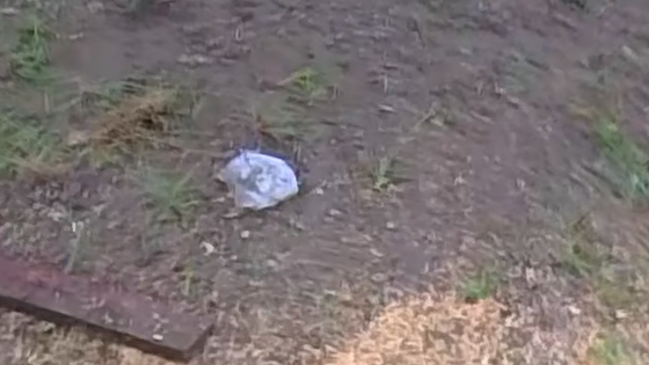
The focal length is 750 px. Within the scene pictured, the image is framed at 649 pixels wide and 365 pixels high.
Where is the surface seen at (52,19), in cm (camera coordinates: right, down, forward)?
(-62.5, -37.6, 167.8)

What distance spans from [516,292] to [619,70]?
0.943 metres

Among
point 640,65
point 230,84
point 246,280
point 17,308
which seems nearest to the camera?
point 17,308

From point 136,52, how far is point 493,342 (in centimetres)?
98.7

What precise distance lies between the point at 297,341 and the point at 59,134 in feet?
2.078

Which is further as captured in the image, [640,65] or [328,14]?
[640,65]

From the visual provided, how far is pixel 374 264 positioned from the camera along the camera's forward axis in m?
1.433

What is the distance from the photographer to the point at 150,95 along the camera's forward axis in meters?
1.572

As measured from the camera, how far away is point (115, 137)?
1492mm

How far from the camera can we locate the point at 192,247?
138.5 centimetres

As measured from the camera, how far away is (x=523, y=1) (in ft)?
7.186

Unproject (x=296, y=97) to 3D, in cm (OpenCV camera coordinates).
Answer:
(-6.5, -19.0, 168.7)

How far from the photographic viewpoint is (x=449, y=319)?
4.561ft

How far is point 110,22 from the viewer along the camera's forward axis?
1.714 metres

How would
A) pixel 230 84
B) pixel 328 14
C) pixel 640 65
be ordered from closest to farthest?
pixel 230 84 → pixel 328 14 → pixel 640 65

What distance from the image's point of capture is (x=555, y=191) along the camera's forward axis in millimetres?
1638

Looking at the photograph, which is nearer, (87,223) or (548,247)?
(87,223)

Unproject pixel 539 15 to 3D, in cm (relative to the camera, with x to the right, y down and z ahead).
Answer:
(60.0, -46.9, 216.4)

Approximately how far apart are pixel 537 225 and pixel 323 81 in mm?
567

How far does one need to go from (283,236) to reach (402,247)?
233 millimetres

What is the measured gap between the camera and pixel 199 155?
1528 millimetres

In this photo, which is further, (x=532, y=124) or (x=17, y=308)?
(x=532, y=124)

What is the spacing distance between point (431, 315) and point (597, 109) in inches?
31.12
